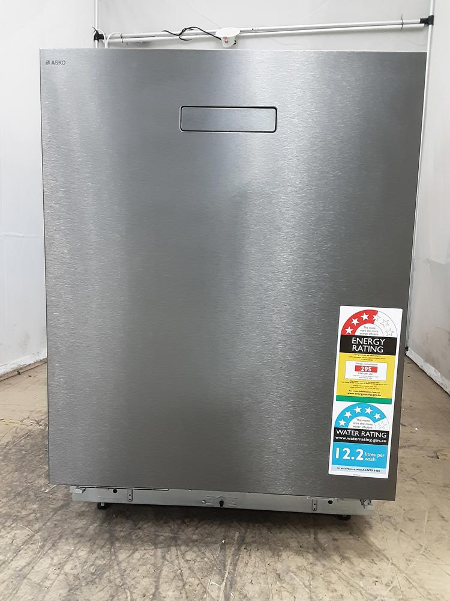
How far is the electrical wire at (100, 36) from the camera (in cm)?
249.0
